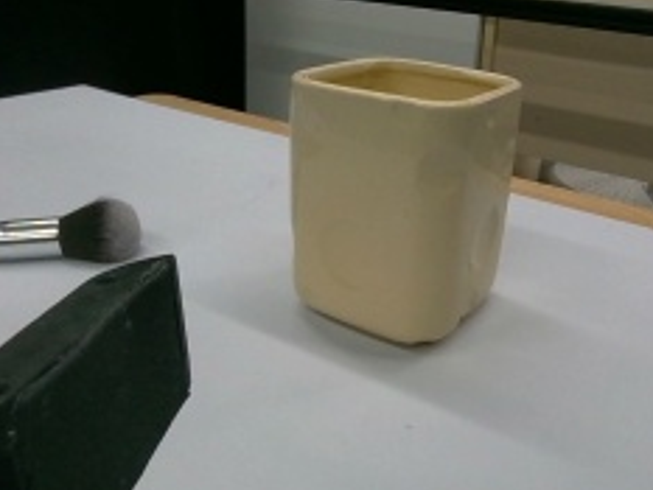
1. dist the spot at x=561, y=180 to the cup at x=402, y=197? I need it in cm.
Around 178.3 cm.
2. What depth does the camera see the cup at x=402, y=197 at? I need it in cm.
Around 23.0 cm.
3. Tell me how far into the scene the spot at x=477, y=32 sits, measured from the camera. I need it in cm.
Around 144.7 cm.
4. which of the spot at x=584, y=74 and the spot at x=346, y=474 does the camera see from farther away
The spot at x=584, y=74.
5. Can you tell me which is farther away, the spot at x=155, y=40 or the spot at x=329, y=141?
The spot at x=155, y=40.
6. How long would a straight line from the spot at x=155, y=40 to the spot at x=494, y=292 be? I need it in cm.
Around 163.5 cm.
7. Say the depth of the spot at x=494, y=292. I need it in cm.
Around 31.1 cm.
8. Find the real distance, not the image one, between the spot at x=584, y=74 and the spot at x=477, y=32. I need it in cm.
Around 28.0 cm.
